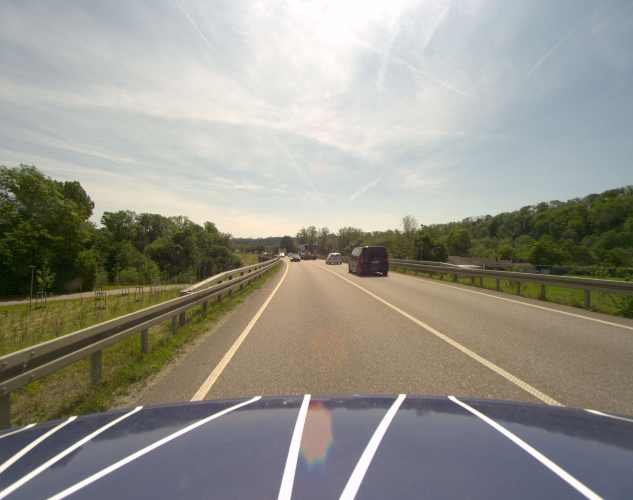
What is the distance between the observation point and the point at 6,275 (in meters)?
38.1

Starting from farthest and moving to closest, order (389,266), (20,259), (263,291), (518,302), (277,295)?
1. (20,259)
2. (389,266)
3. (263,291)
4. (277,295)
5. (518,302)

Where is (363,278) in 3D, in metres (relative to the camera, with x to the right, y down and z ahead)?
(2.90, 1.74, 16.93)

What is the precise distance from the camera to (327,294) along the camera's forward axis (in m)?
11.0

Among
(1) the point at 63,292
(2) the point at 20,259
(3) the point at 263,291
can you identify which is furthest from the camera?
(1) the point at 63,292

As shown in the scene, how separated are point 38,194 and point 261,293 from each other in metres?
51.6

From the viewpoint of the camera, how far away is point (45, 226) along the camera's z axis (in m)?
41.3

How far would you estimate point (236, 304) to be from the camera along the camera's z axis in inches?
353

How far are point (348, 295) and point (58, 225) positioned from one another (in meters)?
52.7

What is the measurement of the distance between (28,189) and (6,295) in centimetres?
1598

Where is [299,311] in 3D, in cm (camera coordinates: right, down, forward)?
(-47, 177, 797)

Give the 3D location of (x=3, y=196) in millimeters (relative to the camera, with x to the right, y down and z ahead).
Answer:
(-48412, -8274, 42343)

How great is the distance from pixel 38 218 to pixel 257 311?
52841mm

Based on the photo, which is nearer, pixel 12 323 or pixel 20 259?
pixel 12 323

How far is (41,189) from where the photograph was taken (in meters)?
42.4

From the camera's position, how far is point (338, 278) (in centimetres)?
1733

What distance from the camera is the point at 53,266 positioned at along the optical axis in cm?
4269

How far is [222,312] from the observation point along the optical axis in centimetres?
800

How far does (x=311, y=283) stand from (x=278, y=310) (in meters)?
6.97

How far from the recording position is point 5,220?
42.5 m

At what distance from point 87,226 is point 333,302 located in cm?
5586

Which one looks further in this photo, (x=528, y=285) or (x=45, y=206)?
(x=45, y=206)

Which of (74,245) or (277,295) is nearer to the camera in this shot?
(277,295)
